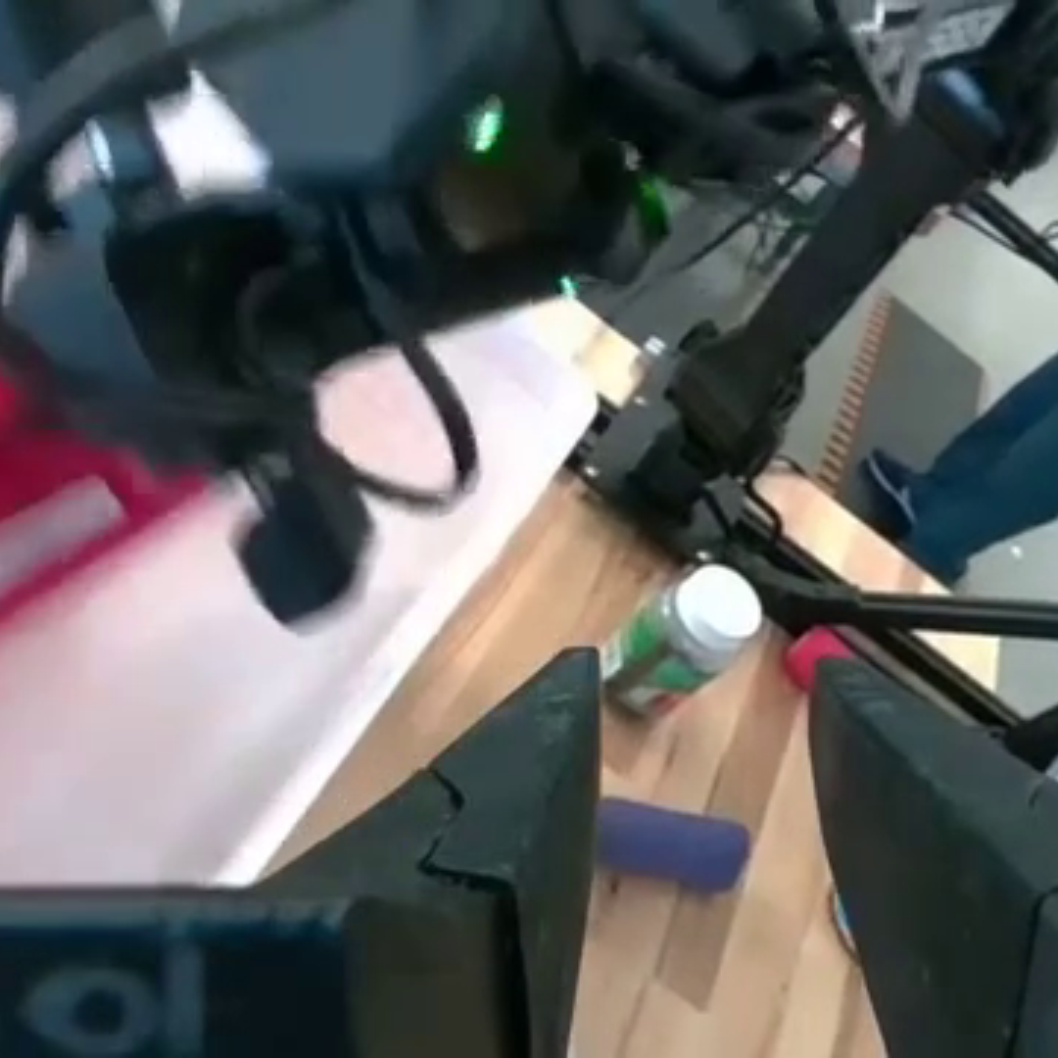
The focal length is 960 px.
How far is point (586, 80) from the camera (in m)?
0.21
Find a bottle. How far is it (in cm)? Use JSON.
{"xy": [680, 642], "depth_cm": 58.1}
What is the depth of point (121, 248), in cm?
23.0
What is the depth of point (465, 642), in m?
0.61
